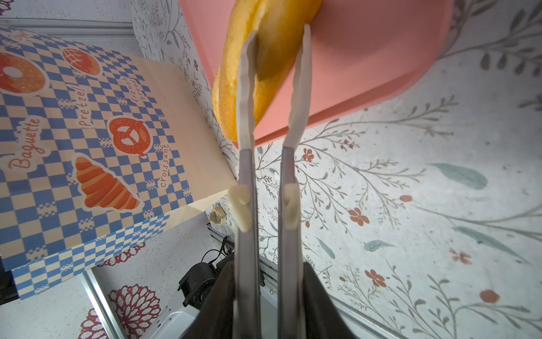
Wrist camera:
To measure how far the croissant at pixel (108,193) is from the gripper, holding the tape's zero end at the gripper, which way would the tape run as seen from the camera, right or left?
left
To get the croissant more centred, should the arm rotate the camera a bit right?
no
